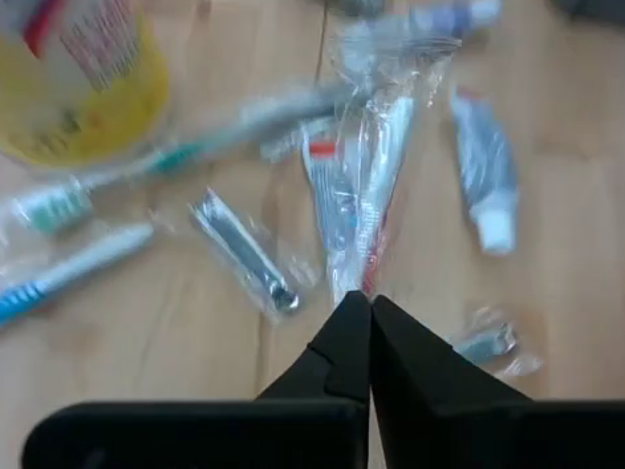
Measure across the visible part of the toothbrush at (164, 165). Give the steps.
Physical size ≈ 20.3 cm
Edge pixels: (20, 223), (354, 90)
Size in pixels = √((354 - 20)² + (223 - 90)²) = 360 px
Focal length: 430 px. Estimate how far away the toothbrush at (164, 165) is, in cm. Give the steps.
Depth = focal length · physical size / size in pixels = 430 · 20.3 / 360 = 24.2 cm
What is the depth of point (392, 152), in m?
0.251
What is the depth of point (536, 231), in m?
0.237
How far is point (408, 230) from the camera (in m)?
0.236
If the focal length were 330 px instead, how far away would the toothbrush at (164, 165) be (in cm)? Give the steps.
Depth = focal length · physical size / size in pixels = 330 · 20.3 / 360 = 18.6 cm
